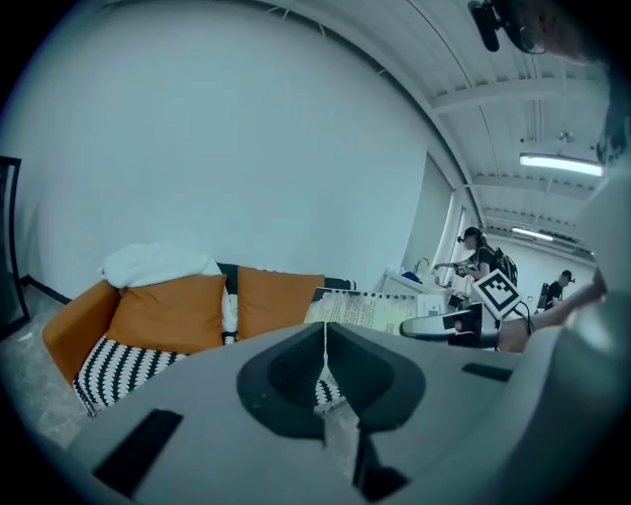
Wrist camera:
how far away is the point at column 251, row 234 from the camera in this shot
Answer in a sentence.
It's roughly 852 mm from the lens.

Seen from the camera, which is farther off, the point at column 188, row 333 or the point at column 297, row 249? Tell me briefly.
The point at column 297, row 249, I'd say.

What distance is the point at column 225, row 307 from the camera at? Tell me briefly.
Maybe 697 mm.

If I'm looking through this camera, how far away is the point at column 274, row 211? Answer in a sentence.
That's 876 mm.

